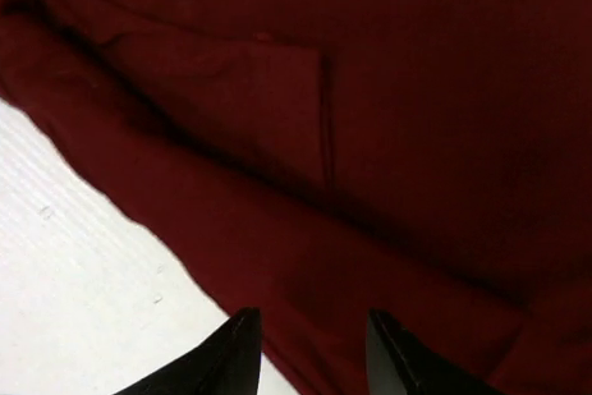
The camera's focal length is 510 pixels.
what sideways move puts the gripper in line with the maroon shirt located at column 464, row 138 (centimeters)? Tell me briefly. Estimate: 4.6 cm to the right.
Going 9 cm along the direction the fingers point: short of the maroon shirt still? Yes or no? No.
